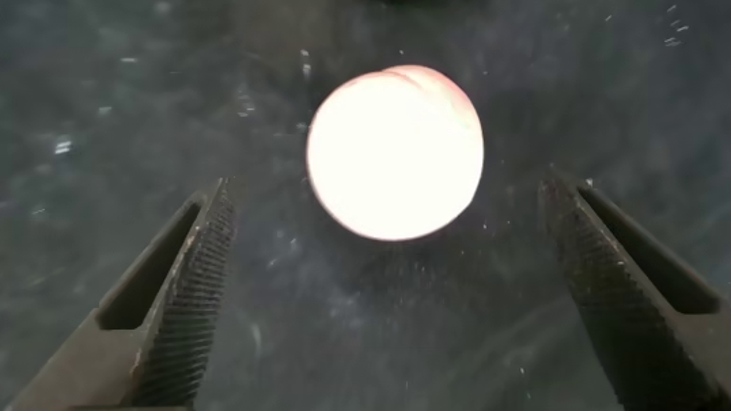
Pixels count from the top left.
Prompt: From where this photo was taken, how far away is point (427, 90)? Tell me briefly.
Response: Depth: 160 mm.

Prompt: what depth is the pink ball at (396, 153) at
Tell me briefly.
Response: Looks like 162 mm.

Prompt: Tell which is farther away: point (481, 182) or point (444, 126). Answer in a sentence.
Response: Point (481, 182) is more distant.

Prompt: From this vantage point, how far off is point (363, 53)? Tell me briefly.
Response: Somewhere near 183 mm.

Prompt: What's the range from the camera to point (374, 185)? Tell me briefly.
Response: About 164 mm.

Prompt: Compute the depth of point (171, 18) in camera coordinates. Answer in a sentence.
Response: I'd estimate 163 mm.

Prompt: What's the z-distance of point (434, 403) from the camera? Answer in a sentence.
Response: Point (434, 403) sits about 242 mm away.

